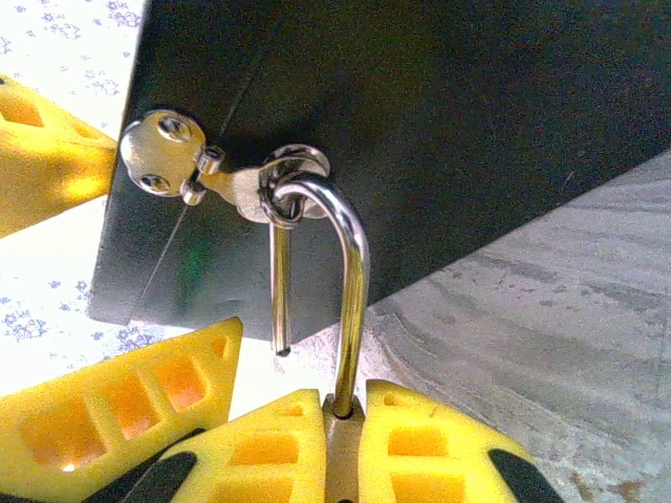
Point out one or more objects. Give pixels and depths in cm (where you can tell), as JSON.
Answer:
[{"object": "hasp ring", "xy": [299, 155]}, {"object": "padlock", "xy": [361, 267], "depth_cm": 7.4}]

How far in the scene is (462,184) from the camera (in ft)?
0.277

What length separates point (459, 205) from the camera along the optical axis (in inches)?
3.60

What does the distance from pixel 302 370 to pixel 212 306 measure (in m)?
0.060

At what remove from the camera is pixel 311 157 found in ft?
0.246

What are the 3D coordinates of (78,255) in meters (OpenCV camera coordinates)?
(-0.340, 0.006, 0.531)

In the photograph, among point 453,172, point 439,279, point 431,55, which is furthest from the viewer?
point 439,279

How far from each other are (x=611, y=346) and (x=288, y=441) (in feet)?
0.201

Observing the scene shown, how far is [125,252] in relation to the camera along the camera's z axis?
0.105 metres

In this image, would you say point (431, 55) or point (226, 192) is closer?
point (431, 55)

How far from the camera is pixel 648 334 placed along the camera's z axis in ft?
0.231

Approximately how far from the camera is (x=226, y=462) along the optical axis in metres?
0.062

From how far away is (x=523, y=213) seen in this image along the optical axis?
0.093 m

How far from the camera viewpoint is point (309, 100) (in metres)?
0.065

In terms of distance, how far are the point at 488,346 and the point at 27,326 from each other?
1.907ft

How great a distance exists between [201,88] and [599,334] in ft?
0.273

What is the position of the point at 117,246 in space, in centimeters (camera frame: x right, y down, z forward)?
(-5.6, -0.1, 10.3)
